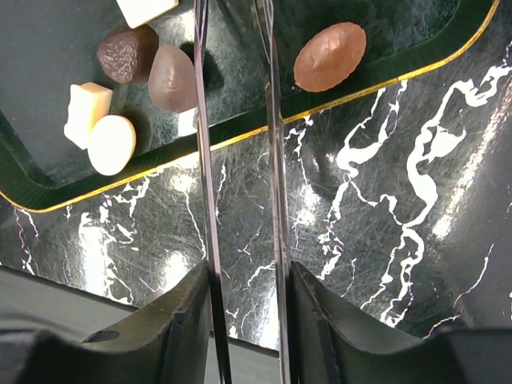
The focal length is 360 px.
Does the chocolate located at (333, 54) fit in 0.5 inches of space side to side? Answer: no
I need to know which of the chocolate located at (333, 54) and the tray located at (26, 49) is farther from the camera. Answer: tray
